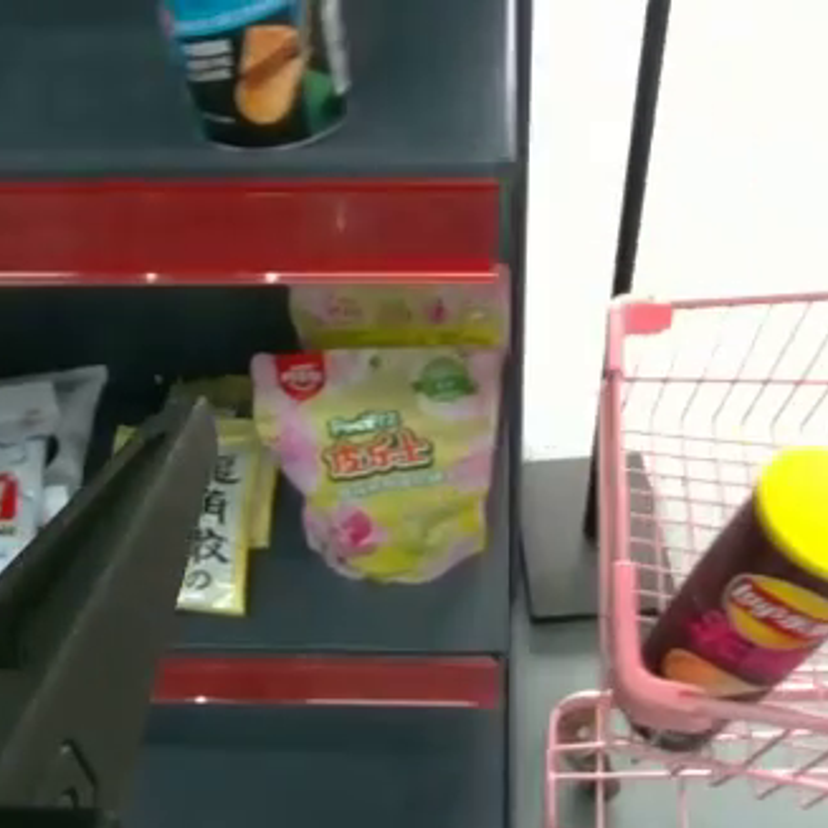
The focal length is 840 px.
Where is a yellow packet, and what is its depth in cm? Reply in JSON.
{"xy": [376, 419], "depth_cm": 59.1}
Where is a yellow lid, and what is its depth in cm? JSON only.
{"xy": [809, 495], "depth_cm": 34.9}
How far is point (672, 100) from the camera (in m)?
2.27
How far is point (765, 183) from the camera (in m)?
2.06
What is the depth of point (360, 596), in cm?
67.6
